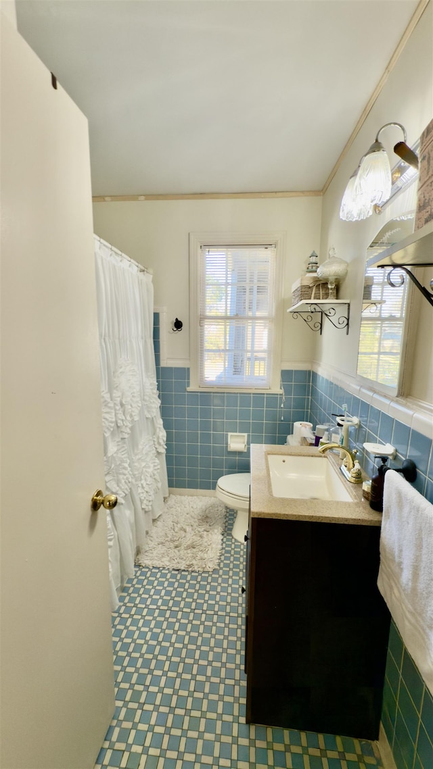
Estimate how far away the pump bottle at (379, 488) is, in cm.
108.7
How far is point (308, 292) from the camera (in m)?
1.876
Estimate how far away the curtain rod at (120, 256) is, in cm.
194.9
